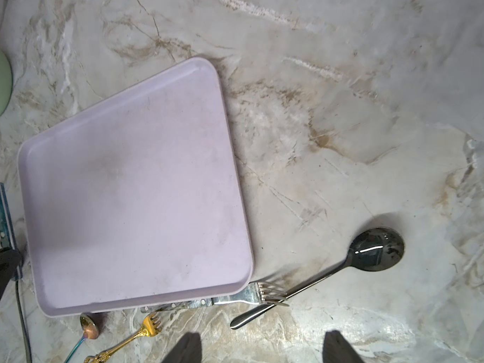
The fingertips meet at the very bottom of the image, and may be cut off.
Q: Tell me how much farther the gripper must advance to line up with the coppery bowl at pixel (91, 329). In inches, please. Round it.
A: 7 inches in the pointing direction.
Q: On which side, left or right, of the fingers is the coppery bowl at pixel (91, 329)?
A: Pretty sure it's left.
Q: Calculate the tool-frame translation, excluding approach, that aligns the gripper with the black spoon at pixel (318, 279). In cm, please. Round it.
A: The sideways and vertical offset from the gripper's axis to the black spoon at pixel (318, 279) is 6 centimetres to the right and 9 centimetres down.
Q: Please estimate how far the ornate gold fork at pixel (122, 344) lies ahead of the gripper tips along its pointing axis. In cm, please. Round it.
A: 16 centimetres.
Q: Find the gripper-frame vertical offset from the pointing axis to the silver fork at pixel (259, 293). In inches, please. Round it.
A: The TCP, moving up or down in the gripper's own frame to center on the silver fork at pixel (259, 293), needs to go 5 inches down.
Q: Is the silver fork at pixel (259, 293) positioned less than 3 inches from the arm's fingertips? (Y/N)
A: N
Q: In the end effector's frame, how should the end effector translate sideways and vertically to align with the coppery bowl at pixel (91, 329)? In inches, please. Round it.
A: The alignment correction needed for the coppery bowl at pixel (91, 329) in the gripper's frame is 10 inches to the left and 9 inches down.
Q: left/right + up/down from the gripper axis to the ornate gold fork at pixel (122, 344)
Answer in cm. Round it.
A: Shift 20 centimetres to the left and 22 centimetres down.
